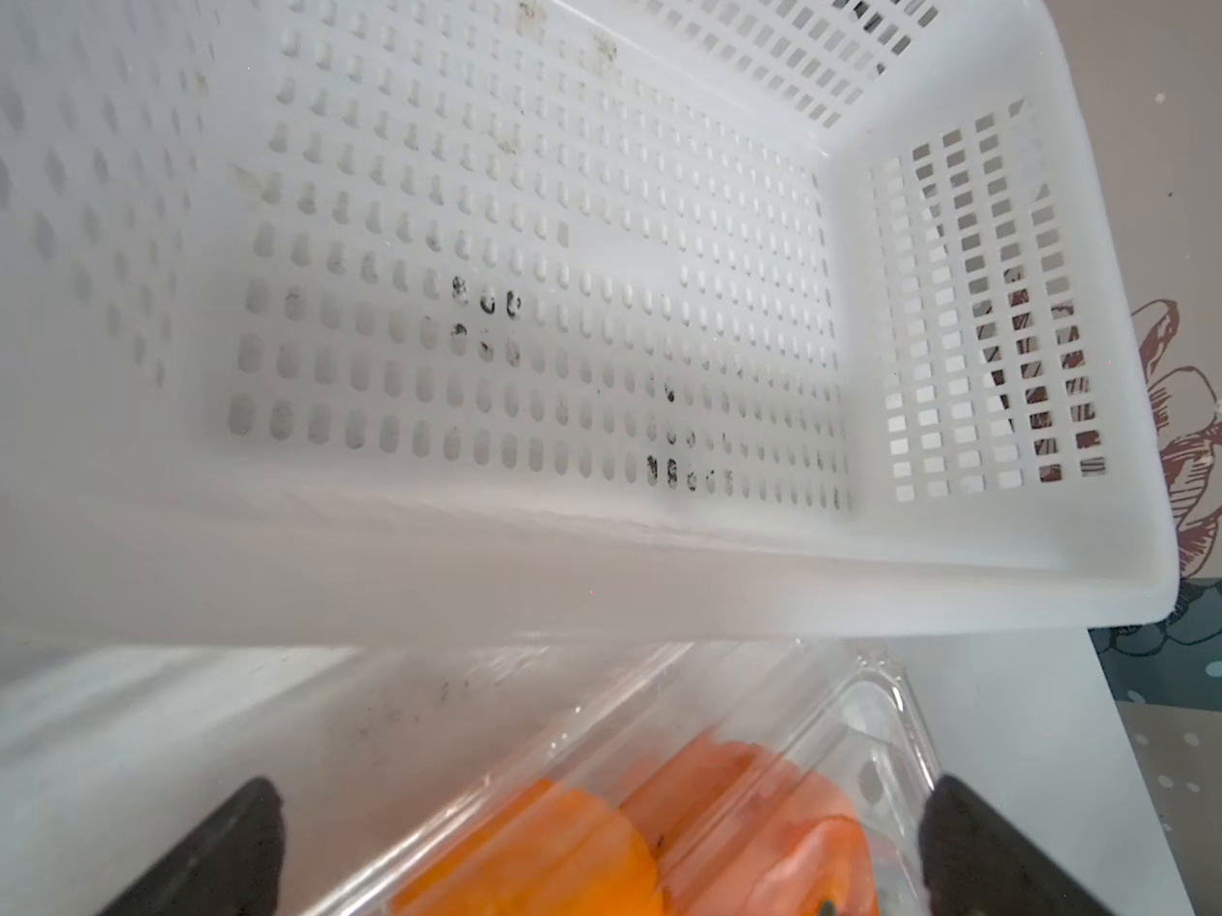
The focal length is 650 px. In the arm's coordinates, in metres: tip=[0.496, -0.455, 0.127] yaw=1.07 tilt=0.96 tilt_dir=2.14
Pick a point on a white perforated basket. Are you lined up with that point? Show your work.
White perforated basket: pixel (374, 257)
Going straight down, the gripper lands at: (384, 749)
Offset right in the picture ~ -0.019 m
Offset up in the picture ~ 0.134 m
Picture right, in the arm's axes = (cos(yaw), sin(yaw)) = (cos(1.07), sin(1.07)) = (0.480, 0.877)
Picture up, in the arm's axes = (-sin(yaw), cos(yaw)) = (-0.877, 0.480)
Move = offset right * picture right + offset up * picture up = -0.019 * (0.480, 0.877) + 0.134 * (-0.877, 0.480) = (-0.127, 0.048) m
Target = tip + move = (0.496, -0.455) + (-0.127, 0.048) = (0.369, -0.407) m
Length of the move = sqrt((-0.127)**2 + 0.048**2) = 0.136 m
Lined up (within 0.02 m)? 0.136 >= 0.02, so no
